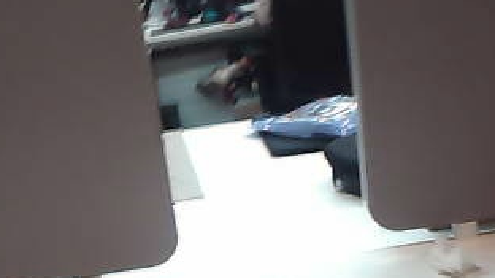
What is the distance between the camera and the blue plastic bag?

~1201mm

